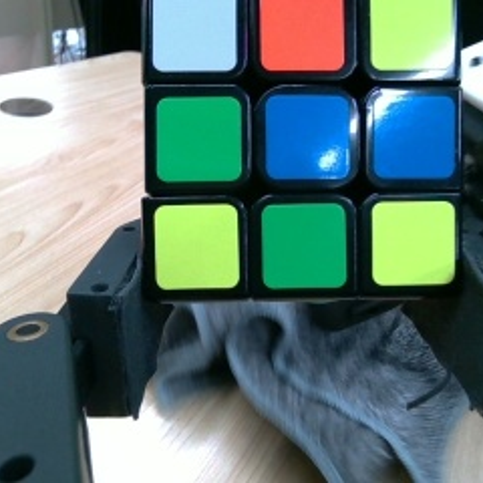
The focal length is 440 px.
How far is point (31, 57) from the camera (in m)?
1.717
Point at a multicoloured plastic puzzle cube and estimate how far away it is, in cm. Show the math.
Position in the image: (302, 97)
Edge pixels: (145, 149), (459, 149)
Size in pixels = 459 - 145 = 314 px
Real size ~ 5.8 cm
Distance from the camera = focal length * real size / size in pixels = 440 * 5.8 / 314 = 8.1 cm
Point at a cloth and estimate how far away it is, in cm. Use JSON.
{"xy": [351, 387], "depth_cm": 22.4}
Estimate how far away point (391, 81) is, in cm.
7.9
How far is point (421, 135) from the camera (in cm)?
8.0
